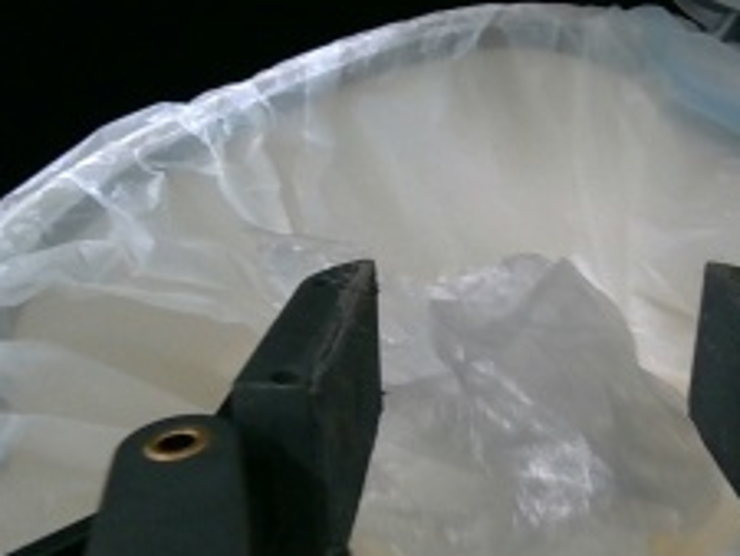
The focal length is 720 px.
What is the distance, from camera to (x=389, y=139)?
22.9 cm

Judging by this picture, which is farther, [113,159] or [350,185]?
[350,185]

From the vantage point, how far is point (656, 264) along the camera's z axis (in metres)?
0.223

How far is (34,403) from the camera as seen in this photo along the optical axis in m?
0.161

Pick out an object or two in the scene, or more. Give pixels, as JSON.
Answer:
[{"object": "translucent plastic bag", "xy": [508, 396]}]

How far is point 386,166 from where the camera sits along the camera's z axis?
230mm

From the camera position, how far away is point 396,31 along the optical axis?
22.4 centimetres

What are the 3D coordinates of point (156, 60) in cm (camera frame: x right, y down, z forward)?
(-31.5, -32.7, 114.5)

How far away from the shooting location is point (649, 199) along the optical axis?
212 mm

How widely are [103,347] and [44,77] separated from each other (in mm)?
1075

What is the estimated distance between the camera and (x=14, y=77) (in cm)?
112.4

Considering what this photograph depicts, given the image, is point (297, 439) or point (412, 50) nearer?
point (297, 439)

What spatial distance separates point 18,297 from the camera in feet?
0.569

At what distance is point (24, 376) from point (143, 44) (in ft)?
3.479

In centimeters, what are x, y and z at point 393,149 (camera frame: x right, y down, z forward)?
(0.8, -4.1, 22.9)

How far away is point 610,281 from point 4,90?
1.111m

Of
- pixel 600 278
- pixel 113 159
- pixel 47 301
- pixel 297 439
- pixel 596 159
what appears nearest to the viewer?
pixel 297 439

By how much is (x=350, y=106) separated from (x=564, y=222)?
8.2cm
